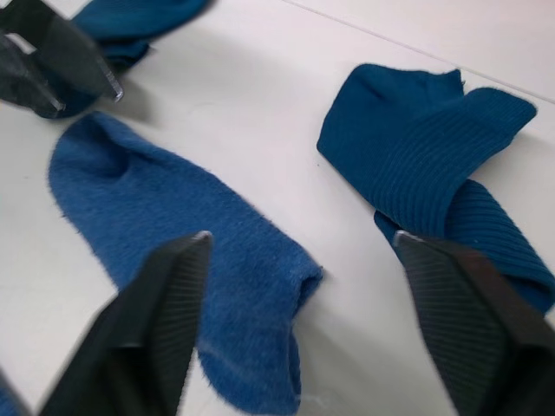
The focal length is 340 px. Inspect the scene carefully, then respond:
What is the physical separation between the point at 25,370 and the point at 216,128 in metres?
0.158

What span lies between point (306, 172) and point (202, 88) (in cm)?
10.0

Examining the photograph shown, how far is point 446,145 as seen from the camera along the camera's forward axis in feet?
0.508

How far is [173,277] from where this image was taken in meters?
0.072

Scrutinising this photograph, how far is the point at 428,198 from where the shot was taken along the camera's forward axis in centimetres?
14.1

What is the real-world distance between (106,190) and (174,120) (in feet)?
0.215

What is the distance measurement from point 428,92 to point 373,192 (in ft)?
0.253

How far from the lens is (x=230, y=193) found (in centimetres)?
17.3

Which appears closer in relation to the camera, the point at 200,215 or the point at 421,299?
the point at 421,299

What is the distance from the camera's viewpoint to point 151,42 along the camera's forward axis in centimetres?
26.2

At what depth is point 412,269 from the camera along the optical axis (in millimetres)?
96

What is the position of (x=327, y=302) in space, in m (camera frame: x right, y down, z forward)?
(0.023, 0.043, 0.152)

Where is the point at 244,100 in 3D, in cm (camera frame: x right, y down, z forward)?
(-2.1, -6.9, 21.9)

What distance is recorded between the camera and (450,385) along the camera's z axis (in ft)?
0.242

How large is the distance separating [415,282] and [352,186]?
0.084 m

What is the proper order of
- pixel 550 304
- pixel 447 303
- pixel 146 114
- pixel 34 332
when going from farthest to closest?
1. pixel 146 114
2. pixel 34 332
3. pixel 550 304
4. pixel 447 303

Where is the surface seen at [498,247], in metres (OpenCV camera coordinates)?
(0.086, 0.016, 0.129)

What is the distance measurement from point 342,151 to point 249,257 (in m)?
0.075

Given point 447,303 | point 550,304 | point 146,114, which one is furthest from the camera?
point 146,114

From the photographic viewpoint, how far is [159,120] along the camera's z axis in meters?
0.221

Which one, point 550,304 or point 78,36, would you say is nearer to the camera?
point 550,304

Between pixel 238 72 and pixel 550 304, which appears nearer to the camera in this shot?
pixel 550 304

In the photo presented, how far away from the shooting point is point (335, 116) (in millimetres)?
190
